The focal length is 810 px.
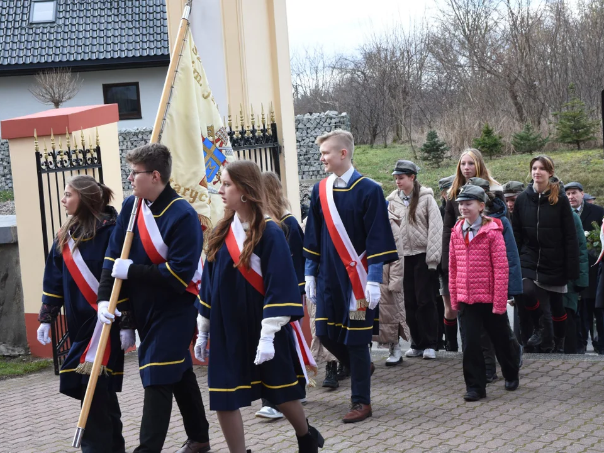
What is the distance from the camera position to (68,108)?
8.74 meters

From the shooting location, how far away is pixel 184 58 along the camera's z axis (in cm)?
622

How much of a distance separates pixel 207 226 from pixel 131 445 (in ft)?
6.51

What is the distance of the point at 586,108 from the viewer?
23.2 meters

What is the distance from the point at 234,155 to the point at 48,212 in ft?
7.45

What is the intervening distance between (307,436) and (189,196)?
277 centimetres

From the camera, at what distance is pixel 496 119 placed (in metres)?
23.5

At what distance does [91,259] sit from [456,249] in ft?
8.98

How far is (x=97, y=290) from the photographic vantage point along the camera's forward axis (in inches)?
192

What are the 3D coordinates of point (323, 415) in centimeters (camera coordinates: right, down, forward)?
(15, 138, 590)

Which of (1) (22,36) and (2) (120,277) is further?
(1) (22,36)

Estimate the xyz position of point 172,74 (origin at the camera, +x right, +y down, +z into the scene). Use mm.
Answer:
(-962, -1131, 6002)

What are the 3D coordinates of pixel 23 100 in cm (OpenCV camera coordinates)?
(-1059, -480, 3060)

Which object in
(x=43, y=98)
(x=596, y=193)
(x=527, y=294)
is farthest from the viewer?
(x=43, y=98)

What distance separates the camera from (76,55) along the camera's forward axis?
29257mm

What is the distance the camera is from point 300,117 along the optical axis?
81.3 feet

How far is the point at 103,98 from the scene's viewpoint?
30143mm

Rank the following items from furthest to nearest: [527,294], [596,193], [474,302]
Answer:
[596,193] > [527,294] > [474,302]

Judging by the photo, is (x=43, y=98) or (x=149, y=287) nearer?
(x=149, y=287)

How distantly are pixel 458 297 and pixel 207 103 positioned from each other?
2571 mm

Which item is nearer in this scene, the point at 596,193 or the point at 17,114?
the point at 596,193

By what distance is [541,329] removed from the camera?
780 centimetres

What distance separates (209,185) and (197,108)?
2.60ft
